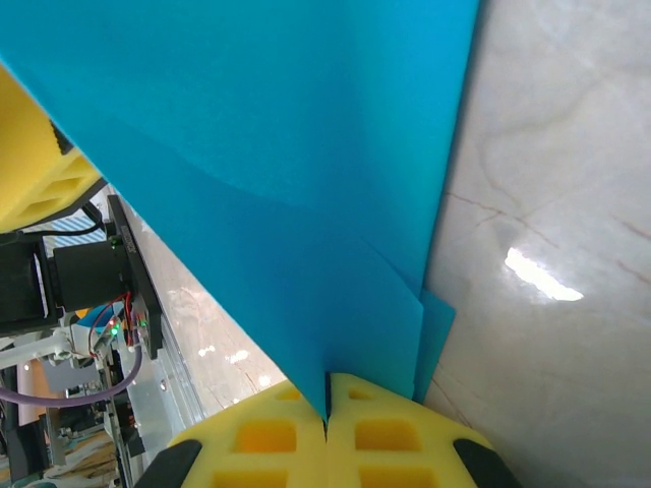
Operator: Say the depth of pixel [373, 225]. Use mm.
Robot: 68
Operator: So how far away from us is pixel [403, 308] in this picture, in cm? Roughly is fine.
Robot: 7
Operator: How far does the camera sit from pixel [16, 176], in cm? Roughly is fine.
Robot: 8
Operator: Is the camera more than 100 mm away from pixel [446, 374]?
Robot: no
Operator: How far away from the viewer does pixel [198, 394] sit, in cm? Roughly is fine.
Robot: 25
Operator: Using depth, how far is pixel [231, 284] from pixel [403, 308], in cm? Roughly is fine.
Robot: 3
